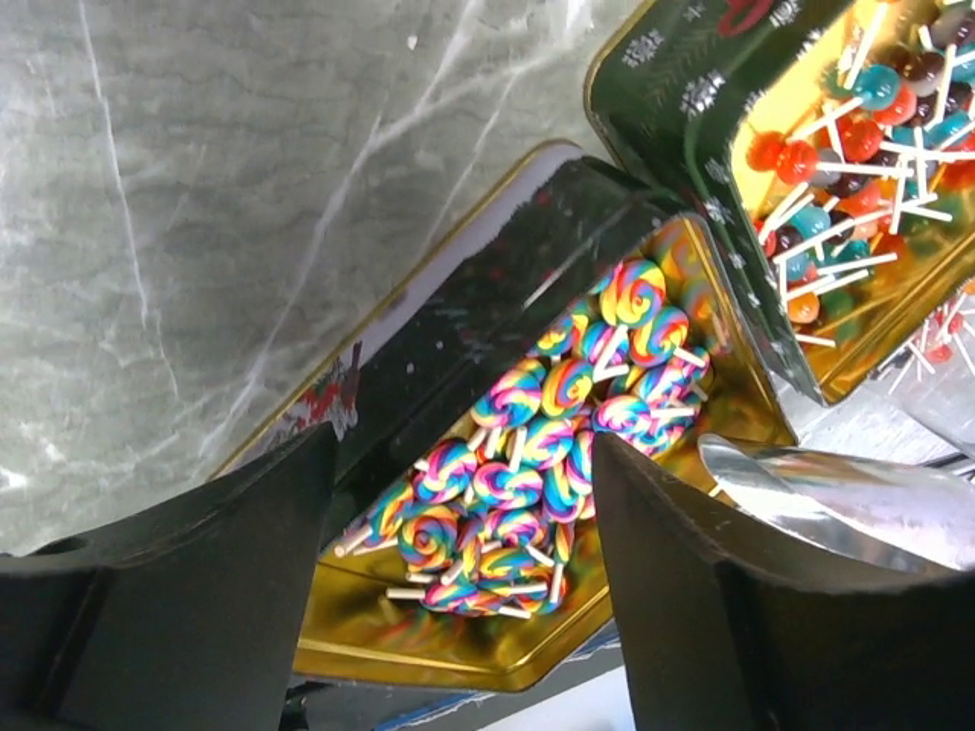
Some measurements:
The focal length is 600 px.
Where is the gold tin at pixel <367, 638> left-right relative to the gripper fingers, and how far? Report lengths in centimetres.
Left 3.7 cm

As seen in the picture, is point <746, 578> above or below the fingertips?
Below

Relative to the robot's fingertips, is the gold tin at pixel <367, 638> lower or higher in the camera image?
Lower

